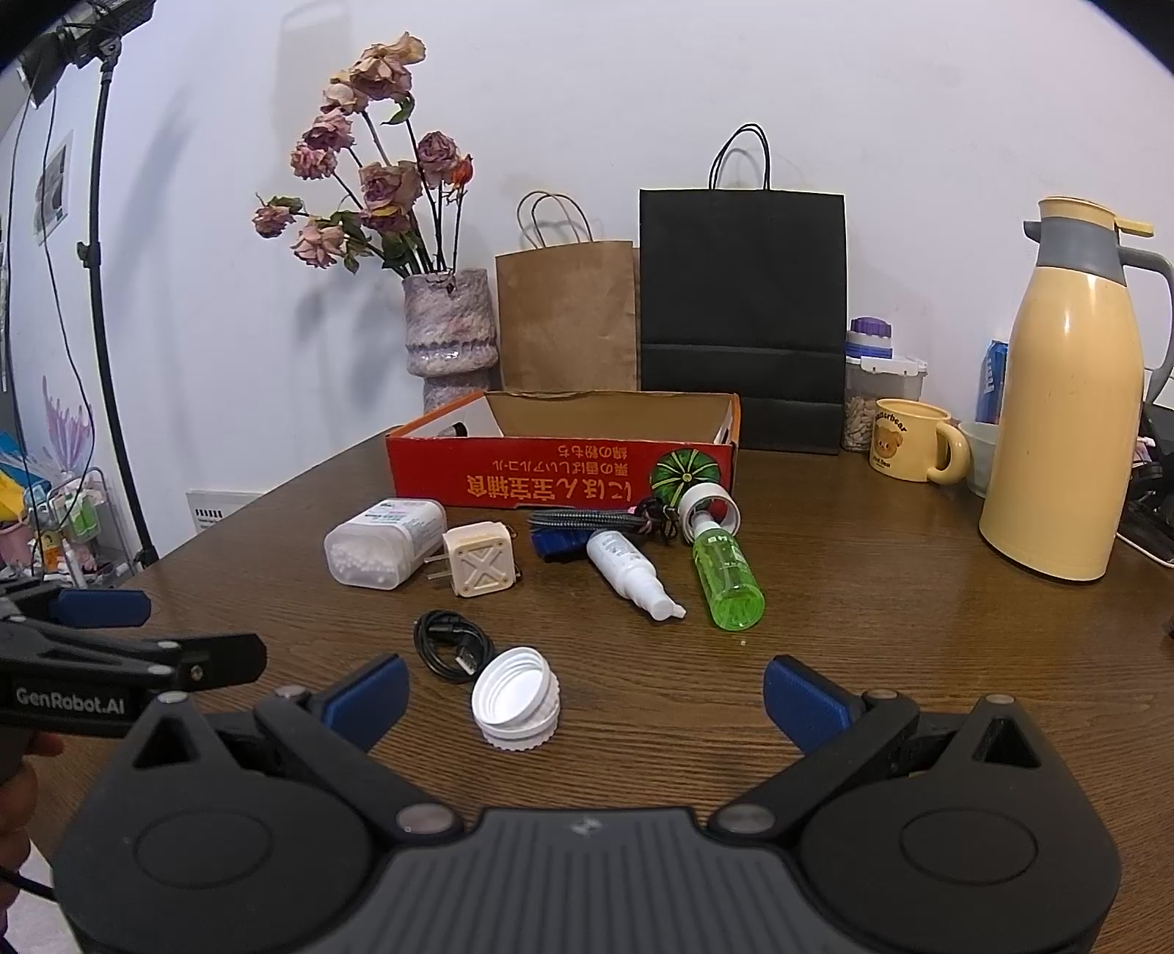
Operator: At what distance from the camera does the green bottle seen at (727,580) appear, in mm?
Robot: 312 millimetres
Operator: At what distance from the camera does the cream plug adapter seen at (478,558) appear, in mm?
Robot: 354 millimetres
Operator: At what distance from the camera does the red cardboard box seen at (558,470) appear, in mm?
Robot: 467 millimetres
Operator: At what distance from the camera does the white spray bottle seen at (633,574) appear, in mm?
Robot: 336 millimetres
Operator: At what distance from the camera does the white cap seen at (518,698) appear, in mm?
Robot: 233 millimetres
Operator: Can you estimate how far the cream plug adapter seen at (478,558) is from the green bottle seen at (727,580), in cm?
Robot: 16.0 centimetres
